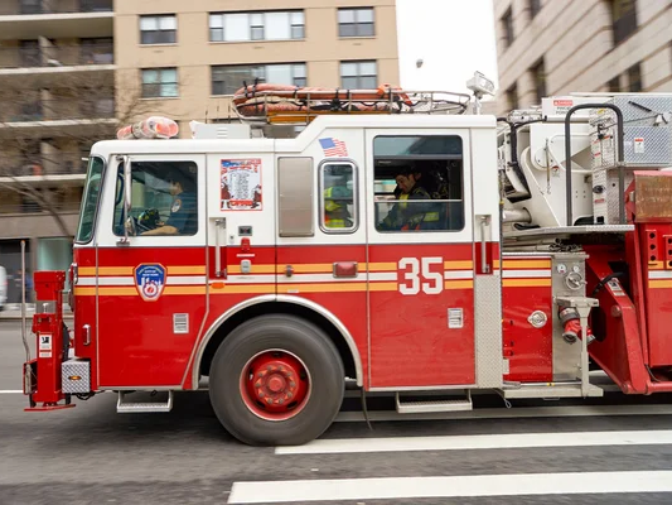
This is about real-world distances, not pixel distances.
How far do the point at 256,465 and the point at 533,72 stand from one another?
26.6 m

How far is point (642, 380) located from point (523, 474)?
66.2 inches

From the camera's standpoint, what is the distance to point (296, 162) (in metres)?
5.10

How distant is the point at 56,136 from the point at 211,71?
8.41m

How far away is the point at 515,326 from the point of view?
5340 mm

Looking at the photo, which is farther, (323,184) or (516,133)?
(516,133)

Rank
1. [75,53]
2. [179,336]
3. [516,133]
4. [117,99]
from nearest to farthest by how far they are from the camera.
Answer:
[179,336], [516,133], [117,99], [75,53]

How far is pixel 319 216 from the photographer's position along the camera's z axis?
5103 mm

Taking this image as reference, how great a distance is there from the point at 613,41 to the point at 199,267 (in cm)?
2084

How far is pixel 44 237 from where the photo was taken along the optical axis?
31182 mm

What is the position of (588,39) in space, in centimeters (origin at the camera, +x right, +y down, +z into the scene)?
(947, -798, 2196)

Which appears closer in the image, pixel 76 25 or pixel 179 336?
pixel 179 336

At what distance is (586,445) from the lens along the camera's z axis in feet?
16.9

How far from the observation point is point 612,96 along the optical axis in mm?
6145

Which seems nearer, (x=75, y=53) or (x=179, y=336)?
(x=179, y=336)

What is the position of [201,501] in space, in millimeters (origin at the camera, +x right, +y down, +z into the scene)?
(-943, 1739, 4007)

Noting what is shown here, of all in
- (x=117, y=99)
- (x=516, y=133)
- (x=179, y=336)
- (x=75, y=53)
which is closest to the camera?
(x=179, y=336)

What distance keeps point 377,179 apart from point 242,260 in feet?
4.57

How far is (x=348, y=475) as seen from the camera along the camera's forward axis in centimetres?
449

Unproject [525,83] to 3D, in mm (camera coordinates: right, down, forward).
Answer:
(9005, -8023, 27774)

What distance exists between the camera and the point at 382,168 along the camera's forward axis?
17.0 feet

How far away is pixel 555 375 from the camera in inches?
212

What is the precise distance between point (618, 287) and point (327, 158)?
306 cm
